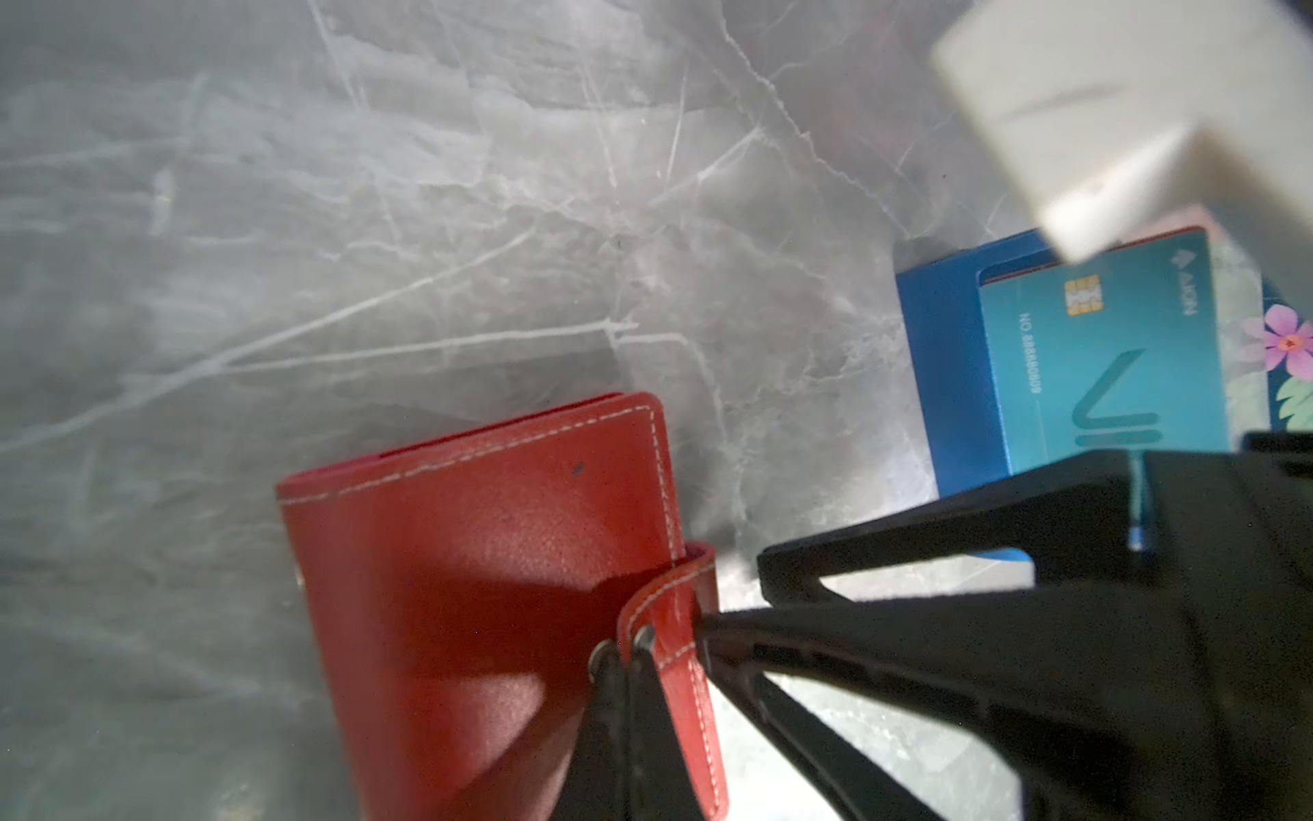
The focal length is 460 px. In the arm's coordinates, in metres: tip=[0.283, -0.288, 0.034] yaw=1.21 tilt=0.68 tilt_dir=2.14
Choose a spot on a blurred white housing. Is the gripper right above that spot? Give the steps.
Blurred white housing: pixel (1137, 120)
Spot straight below the gripper: (591, 638)
Error right in the image ≈ 0.023 m
Error up in the image ≈ 0.076 m
Image right, in the arm's axes = (cos(yaw), sin(yaw)) = (cos(1.21), sin(1.21)) = (0.353, 0.936)
Image up, in the arm's axes = (-sin(yaw), cos(yaw)) = (-0.936, 0.353)
Move = error right · image right + error up · image up = 0.023 · (0.353, 0.936) + 0.076 · (-0.936, 0.353) = (-0.063, 0.048) m
New position = tip + move = (0.283, -0.288) + (-0.063, 0.048) = (0.220, -0.240) m
Distance to move = √((-0.063)² + 0.048²) = 0.079 m
Lined up (within 0.02 m)? 0.079 ≥ 0.02, so no
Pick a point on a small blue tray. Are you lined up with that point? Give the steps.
Small blue tray: pixel (937, 370)
Spot straight below the gripper: (591, 638)
Error right in the image ≈ 0.128 m
Error up in the image ≈ 0.070 m
Image right, in the arm's axes = (cos(yaw), sin(yaw)) = (cos(1.21), sin(1.21)) = (0.353, 0.936)
Image up, in the arm's axes = (-sin(yaw), cos(yaw)) = (-0.936, 0.353)
Move = error right · image right + error up · image up = 0.128 · (0.353, 0.936) + 0.070 · (-0.936, 0.353) = (-0.020, 0.145) m
New position = tip + move = (0.283, -0.288) + (-0.020, 0.145) = (0.263, -0.143) m
Distance to move = √((-0.020)² + 0.145²) = 0.146 m
Lined up (within 0.02 m)? 0.146 ≥ 0.02, so no
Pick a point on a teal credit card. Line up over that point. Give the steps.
Teal credit card: pixel (1108, 356)
Spot straight below the gripper: (591, 638)
Error right in the image ≈ 0.158 m
Error up in the image ≈ 0.071 m
Image right, in the arm's axes = (cos(yaw), sin(yaw)) = (cos(1.21), sin(1.21)) = (0.353, 0.936)
Image up, in the arm's axes = (-sin(yaw), cos(yaw)) = (-0.936, 0.353)
Move = error right · image right + error up · image up = 0.158 · (0.353, 0.936) + 0.071 · (-0.936, 0.353) = (-0.011, 0.173) m
New position = tip + move = (0.283, -0.288) + (-0.011, 0.173) = (0.272, -0.115) m
Distance to move = √((-0.011)² + 0.173²) = 0.173 m
Lined up already (within 0.02 m)? 0.173 ≥ 0.02, so no
